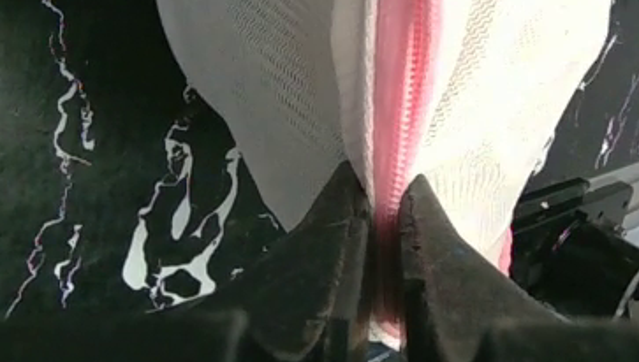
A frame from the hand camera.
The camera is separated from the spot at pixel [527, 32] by 5.8 in.
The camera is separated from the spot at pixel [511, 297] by 3.4 in.
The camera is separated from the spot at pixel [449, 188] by 5.7 in.
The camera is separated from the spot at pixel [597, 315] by 17.5 in.
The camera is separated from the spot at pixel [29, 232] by 8.8 in.
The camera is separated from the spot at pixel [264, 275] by 3.7 in.
